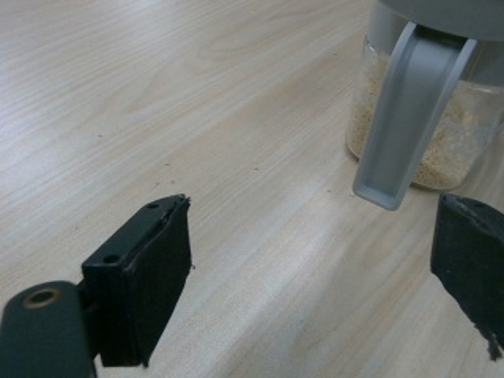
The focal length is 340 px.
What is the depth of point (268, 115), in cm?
22.4
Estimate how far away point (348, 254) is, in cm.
16.3
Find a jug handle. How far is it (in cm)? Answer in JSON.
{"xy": [430, 57], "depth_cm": 11.2}
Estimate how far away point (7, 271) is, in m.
0.153
